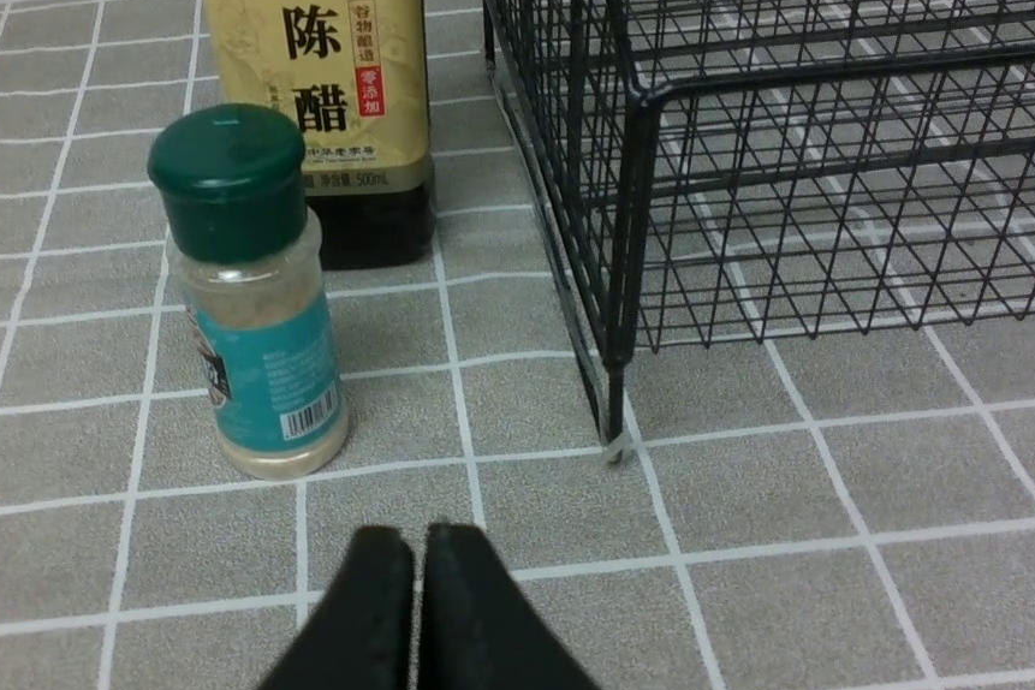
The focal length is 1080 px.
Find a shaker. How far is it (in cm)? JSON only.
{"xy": [251, 298], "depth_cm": 25.5}
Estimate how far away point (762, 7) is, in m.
0.496
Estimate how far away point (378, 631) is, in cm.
9.1
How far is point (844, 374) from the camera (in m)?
0.317
